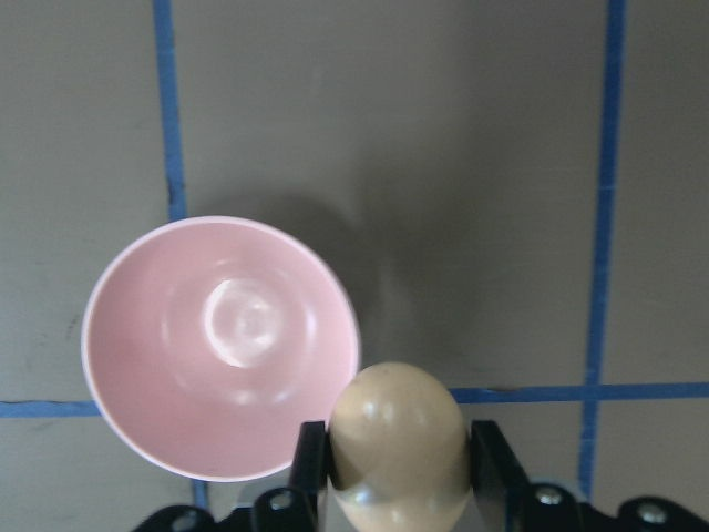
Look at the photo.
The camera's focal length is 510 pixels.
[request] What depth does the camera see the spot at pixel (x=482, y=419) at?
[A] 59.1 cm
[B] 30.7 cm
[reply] B
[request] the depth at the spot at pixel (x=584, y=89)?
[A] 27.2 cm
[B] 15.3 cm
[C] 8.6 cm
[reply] A
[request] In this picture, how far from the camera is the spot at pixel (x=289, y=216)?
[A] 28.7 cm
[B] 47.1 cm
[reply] A
